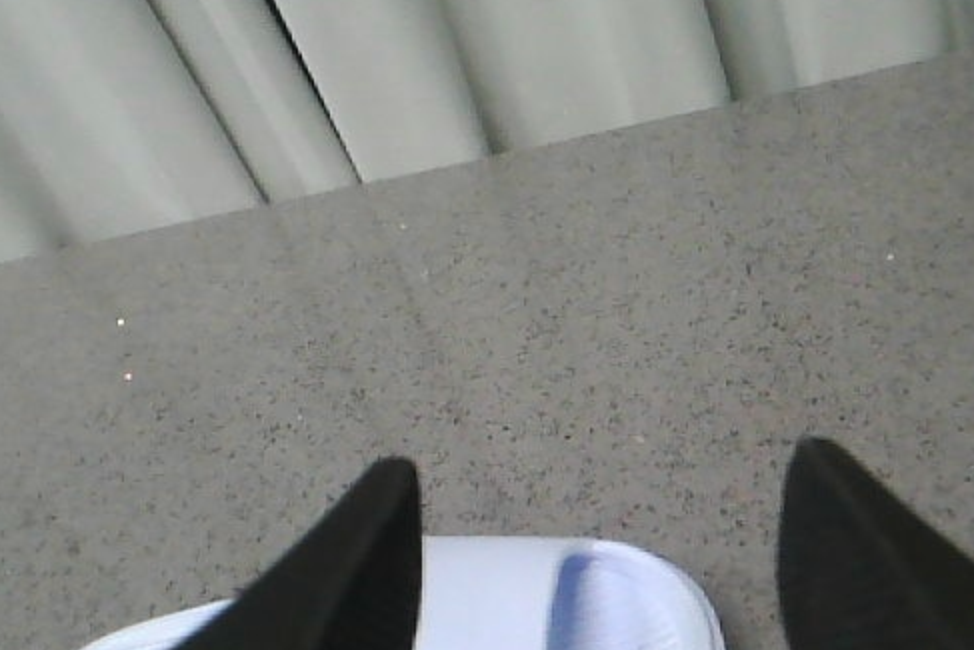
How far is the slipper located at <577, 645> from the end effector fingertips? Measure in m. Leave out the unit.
0.212
